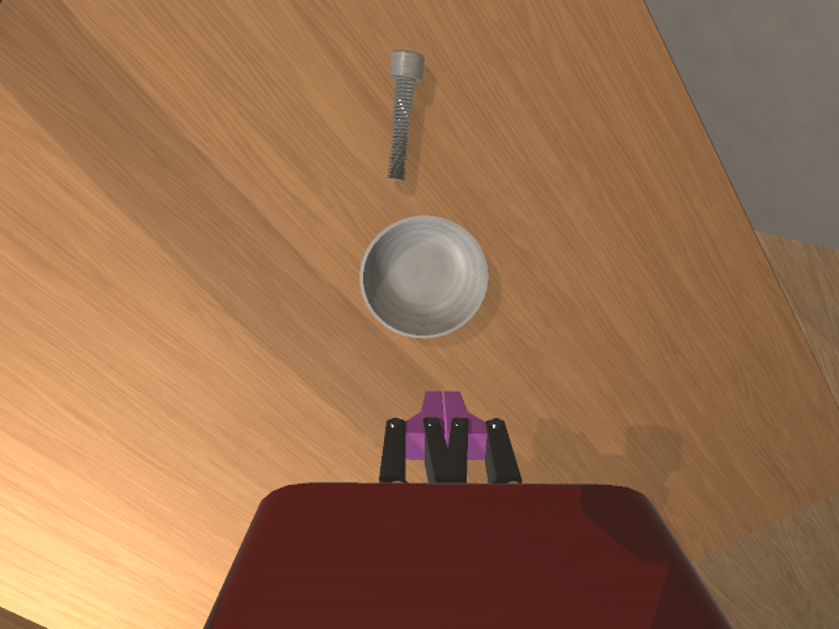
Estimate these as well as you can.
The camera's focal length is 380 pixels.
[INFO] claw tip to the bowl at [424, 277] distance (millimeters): 191
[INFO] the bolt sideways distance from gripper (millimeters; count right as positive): -23
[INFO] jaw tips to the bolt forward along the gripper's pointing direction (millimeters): 180
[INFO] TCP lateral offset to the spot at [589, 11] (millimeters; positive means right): +113
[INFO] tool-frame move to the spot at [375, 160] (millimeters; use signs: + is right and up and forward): [-49, +100, +195]
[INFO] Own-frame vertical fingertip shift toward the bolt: up
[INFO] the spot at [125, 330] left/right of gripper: left
